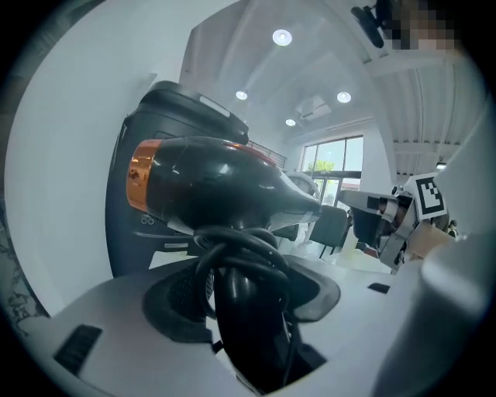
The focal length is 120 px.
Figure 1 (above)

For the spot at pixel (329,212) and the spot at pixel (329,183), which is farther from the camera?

The spot at pixel (329,183)

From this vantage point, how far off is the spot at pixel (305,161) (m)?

About 6.38 metres

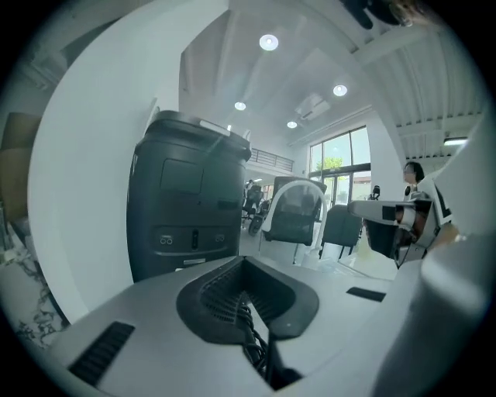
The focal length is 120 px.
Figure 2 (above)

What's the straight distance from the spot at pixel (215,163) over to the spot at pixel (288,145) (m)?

About 7.46 metres

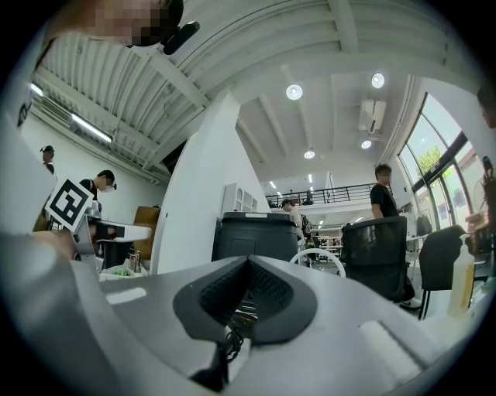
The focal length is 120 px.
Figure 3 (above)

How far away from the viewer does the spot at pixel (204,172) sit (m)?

About 0.69 metres

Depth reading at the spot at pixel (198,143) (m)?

About 0.77 metres

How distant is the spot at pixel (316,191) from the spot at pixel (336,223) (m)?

About 2.59 metres

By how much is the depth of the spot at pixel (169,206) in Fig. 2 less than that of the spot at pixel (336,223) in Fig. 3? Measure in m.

5.77 metres

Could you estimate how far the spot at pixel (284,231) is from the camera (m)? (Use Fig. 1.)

About 1.09 metres

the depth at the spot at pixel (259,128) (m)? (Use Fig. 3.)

About 5.37 metres

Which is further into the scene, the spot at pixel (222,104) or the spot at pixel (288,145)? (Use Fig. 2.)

The spot at pixel (288,145)

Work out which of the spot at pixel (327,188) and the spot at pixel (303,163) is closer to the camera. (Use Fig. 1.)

The spot at pixel (327,188)

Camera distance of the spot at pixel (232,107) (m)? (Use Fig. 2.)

About 5.24 metres

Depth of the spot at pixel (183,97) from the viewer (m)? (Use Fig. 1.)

About 0.28 metres

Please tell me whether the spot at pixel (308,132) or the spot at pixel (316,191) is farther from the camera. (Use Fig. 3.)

The spot at pixel (316,191)

